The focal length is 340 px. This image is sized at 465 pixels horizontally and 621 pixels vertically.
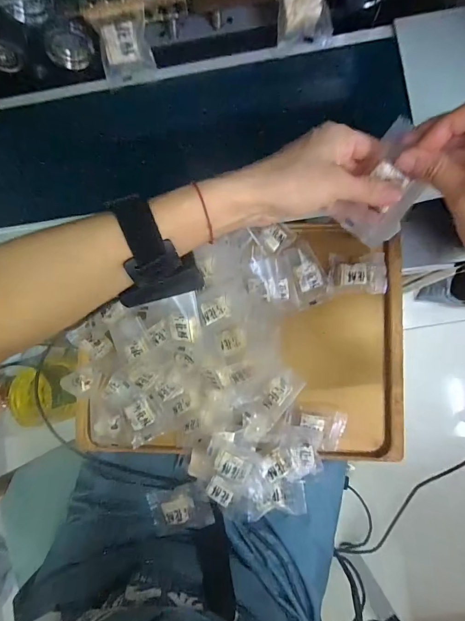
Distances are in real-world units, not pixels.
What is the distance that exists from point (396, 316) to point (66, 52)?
47.9 centimetres

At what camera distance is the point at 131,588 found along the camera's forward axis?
32.6 centimetres

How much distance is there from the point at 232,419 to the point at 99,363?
0.615 ft

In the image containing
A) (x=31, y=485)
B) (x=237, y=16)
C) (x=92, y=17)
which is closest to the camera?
(x=92, y=17)

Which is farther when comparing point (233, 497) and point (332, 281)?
point (332, 281)

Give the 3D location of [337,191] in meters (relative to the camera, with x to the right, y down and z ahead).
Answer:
(0.072, -0.080, 0.241)

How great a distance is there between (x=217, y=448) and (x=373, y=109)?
1.391ft

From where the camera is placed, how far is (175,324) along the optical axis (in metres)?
0.391

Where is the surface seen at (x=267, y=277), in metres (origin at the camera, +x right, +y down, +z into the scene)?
(0.041, -0.038, 0.419)

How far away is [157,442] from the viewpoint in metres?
0.438

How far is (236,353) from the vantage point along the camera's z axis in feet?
1.329

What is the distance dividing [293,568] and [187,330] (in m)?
0.316

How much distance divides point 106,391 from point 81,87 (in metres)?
0.348

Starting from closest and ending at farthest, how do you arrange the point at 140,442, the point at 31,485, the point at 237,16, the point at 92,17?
the point at 92,17, the point at 237,16, the point at 140,442, the point at 31,485

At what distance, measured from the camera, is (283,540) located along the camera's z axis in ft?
1.316

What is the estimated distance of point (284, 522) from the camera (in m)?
0.407

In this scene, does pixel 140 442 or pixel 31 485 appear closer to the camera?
pixel 140 442

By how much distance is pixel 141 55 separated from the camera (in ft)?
1.116

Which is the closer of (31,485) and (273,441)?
(273,441)

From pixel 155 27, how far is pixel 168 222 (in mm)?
275

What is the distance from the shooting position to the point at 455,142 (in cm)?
25.3

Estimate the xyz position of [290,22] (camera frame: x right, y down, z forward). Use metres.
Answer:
(0.053, -0.264, 0.330)

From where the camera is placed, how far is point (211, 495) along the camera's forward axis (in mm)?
398
